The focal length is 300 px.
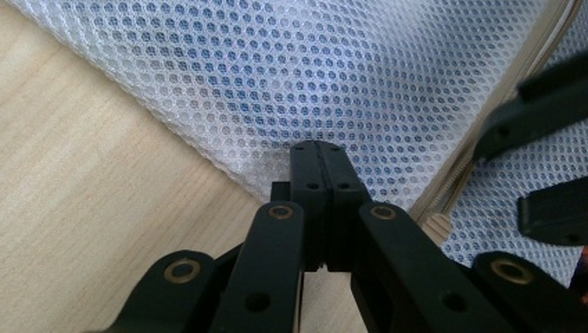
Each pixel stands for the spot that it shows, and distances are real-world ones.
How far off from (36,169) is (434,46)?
0.512 feet

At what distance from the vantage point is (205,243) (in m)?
0.103

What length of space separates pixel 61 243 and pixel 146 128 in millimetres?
44

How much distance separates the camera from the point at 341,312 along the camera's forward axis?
0.111 m

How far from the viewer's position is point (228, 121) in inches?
4.12

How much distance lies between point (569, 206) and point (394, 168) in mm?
50

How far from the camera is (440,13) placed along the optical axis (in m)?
0.135

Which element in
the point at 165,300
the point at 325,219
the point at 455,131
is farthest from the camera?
the point at 455,131

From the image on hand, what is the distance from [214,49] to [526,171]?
0.139 m

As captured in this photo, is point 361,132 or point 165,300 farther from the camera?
point 361,132

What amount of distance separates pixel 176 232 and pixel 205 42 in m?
0.065

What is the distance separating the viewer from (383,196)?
0.105 m

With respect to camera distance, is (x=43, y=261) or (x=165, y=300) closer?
(x=165, y=300)

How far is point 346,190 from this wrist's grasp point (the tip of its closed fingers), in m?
0.041

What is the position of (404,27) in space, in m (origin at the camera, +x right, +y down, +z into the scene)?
(0.048, -0.061, 0.131)

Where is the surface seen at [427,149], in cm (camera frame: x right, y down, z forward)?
(5.3, -0.7, 11.9)

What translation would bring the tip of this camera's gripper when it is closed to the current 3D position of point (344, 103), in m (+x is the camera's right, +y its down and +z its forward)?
(0.009, -0.026, 0.003)

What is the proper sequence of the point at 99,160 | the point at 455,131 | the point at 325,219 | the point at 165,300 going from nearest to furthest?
1. the point at 165,300
2. the point at 325,219
3. the point at 99,160
4. the point at 455,131

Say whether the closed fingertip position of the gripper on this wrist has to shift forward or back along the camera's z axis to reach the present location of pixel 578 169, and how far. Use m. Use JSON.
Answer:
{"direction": "forward", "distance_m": 0.024}

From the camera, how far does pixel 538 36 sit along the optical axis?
135mm

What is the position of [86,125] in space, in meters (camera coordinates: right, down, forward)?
(-0.068, -0.014, 0.098)

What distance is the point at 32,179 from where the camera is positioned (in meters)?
0.092

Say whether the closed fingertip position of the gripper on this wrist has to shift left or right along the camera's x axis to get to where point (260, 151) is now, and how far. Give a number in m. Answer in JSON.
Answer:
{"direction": "left", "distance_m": 0.022}

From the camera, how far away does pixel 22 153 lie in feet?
0.303

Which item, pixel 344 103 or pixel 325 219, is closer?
pixel 325 219

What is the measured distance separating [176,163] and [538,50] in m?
0.161

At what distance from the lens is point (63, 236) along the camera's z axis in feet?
0.302
